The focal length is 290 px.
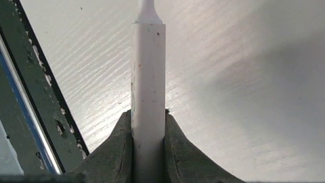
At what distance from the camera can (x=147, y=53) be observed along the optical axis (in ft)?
0.326

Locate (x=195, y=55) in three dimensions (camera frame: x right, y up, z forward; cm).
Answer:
(1.8, 2.0, 15.9)

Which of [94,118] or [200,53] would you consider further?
[94,118]

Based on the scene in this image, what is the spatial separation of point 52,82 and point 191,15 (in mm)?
149

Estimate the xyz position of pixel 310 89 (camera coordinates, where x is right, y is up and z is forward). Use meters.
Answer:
(0.065, 0.001, 0.130)

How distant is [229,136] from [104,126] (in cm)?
10.1

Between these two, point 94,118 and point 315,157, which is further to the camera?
point 94,118

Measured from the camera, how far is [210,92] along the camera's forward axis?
159mm

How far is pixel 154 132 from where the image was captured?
10.2 centimetres

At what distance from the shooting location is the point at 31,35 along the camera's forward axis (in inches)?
9.86

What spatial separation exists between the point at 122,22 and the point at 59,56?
7.7 centimetres

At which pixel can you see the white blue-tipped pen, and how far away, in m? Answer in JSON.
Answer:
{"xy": [148, 71], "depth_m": 0.100}

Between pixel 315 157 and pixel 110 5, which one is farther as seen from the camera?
pixel 110 5

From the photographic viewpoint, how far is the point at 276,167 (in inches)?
5.82

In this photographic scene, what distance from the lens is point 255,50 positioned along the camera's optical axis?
0.139 metres

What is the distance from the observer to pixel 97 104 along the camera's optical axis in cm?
21.9

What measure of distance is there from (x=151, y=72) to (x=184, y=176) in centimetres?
4.0

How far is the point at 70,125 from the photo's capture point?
24.7 centimetres
